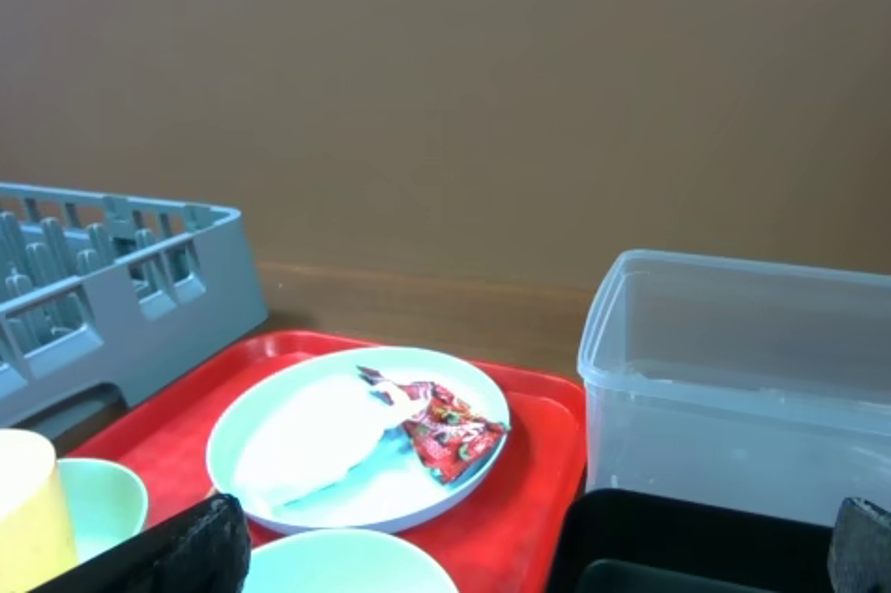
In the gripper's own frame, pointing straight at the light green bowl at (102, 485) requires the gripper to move down.
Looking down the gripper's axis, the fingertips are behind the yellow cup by 9.4 cm.
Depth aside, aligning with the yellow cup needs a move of 19.7 cm to the left and 10.1 cm down.
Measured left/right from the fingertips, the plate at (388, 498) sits 8.7 cm to the left.
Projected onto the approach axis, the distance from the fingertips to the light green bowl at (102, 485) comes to 16.6 cm.
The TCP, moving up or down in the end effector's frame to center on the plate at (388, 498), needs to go 17.4 cm down.
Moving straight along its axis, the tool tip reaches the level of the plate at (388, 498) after 19.6 cm.
